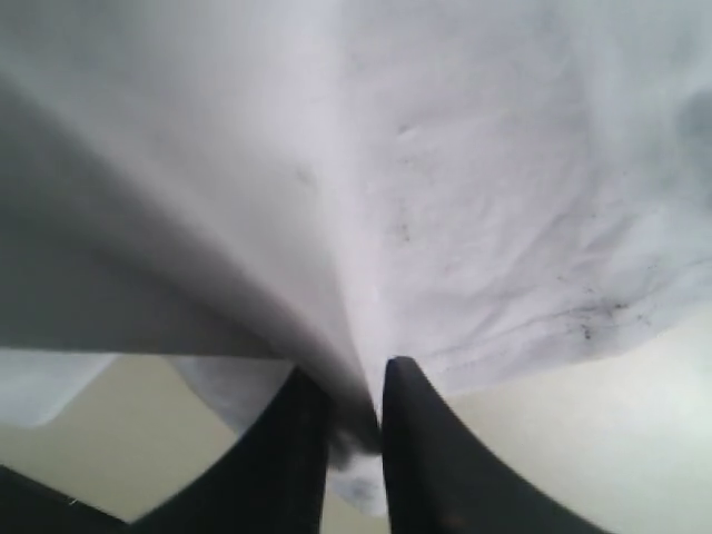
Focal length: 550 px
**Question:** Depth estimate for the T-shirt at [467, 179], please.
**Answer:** 12.8 centimeters.

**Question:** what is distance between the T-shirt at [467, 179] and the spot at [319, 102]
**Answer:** 3.9 centimeters.

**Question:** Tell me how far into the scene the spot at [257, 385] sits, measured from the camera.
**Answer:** 14.8 centimeters.

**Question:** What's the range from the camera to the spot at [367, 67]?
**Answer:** 11.2 centimeters.

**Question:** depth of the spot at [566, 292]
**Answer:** 14.3 centimeters.

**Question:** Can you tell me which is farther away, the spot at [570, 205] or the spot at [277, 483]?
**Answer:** The spot at [570, 205].

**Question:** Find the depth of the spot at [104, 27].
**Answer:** 10.2 centimeters.

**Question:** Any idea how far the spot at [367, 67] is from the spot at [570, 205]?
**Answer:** 6.0 centimeters.

